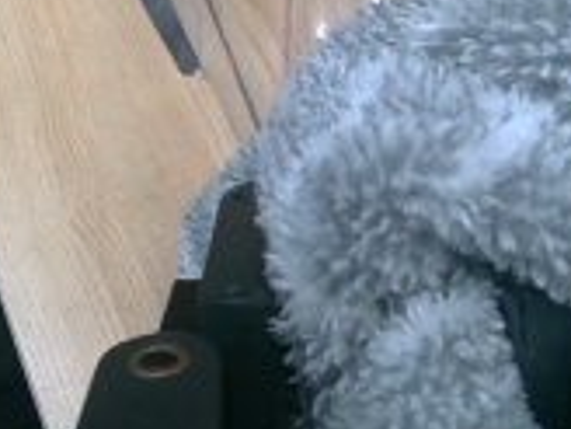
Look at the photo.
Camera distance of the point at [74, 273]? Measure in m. 0.184
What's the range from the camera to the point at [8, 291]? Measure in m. 0.186
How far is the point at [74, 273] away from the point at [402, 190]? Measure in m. 0.123
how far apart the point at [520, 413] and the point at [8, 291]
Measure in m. 0.143
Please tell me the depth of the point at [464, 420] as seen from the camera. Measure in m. 0.073
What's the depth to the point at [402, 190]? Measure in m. 0.080
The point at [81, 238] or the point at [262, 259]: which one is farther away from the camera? point at [81, 238]
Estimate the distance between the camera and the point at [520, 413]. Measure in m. 0.074
